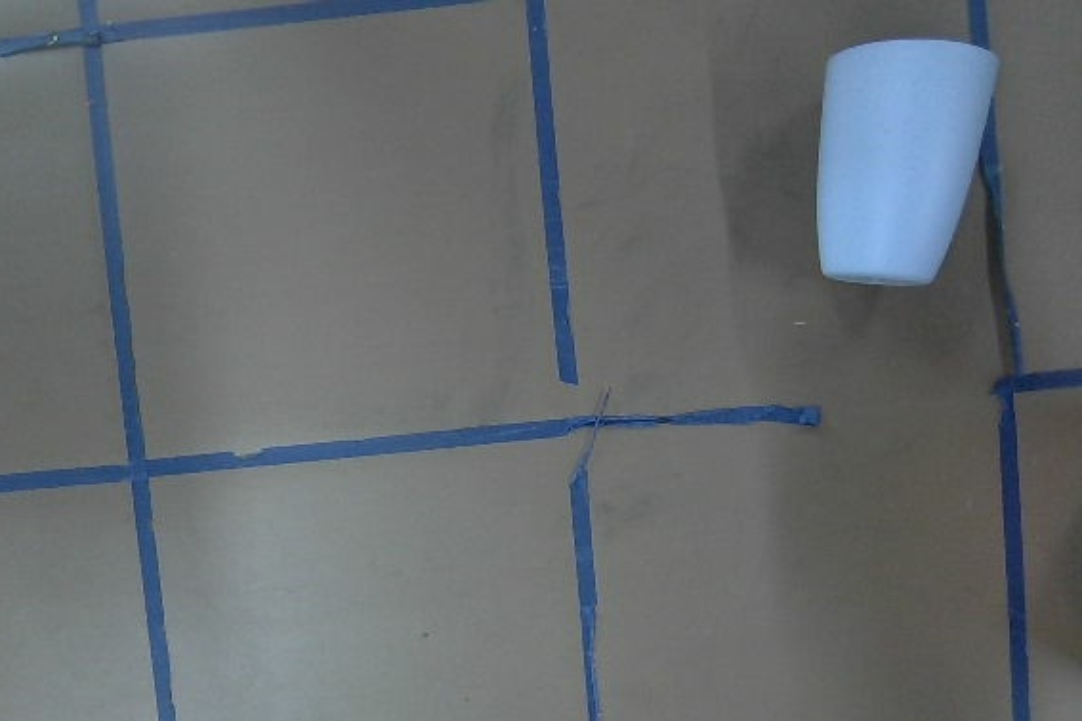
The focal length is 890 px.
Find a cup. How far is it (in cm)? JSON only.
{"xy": [905, 103], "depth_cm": 41.7}
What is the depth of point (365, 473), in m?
0.498
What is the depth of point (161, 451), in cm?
49.8
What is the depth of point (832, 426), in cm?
49.4
